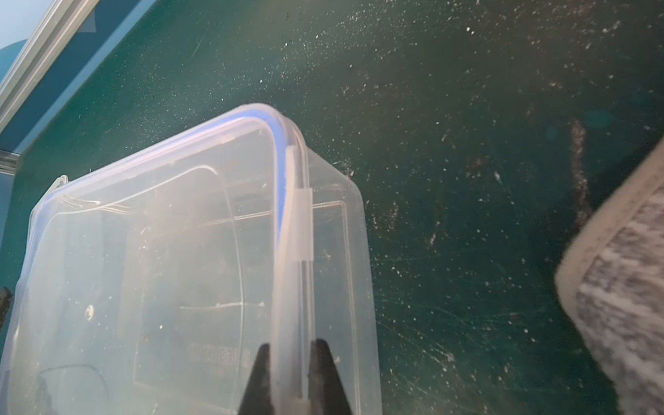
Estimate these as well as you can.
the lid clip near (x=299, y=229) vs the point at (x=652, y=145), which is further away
The point at (x=652, y=145) is the farther one.
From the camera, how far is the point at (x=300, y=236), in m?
The point at (x=300, y=236) sits about 0.100 m away.
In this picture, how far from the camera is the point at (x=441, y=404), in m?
Looks like 0.153 m.
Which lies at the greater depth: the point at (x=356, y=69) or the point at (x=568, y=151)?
The point at (x=356, y=69) is deeper.
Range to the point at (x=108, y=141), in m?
Approximately 0.355 m.
